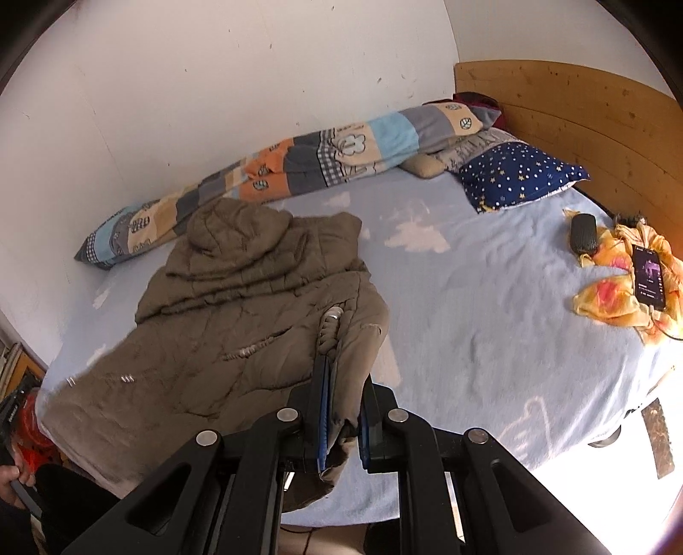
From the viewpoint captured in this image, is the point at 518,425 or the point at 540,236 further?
the point at 540,236

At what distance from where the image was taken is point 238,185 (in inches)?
31.45

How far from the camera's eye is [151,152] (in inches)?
38.89

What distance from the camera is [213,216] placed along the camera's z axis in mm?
483

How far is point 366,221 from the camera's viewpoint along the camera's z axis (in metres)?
0.580

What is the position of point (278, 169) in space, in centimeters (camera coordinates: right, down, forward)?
(-19.3, -40.8, 77.5)

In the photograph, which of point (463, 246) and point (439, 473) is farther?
point (463, 246)

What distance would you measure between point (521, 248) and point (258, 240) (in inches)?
19.07

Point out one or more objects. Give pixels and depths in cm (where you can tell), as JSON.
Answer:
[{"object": "starred pillow", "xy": [517, 175], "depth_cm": 46.2}, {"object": "bed", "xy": [470, 307], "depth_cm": 33.9}, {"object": "brown quilted coat", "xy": [256, 307], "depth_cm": 39.8}, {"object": "phone", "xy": [649, 277]}]

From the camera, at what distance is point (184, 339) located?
386 mm

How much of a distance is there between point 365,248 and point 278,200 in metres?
0.462

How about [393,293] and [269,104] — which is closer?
[393,293]

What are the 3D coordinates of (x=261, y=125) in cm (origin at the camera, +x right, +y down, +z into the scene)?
(-36.2, -79.8, 101.9)

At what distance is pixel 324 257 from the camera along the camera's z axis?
16.70 inches

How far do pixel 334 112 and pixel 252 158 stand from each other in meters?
0.435

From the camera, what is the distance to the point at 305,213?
27.80 inches

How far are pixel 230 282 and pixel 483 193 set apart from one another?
1.914ft

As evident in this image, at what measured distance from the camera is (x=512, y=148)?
514 millimetres
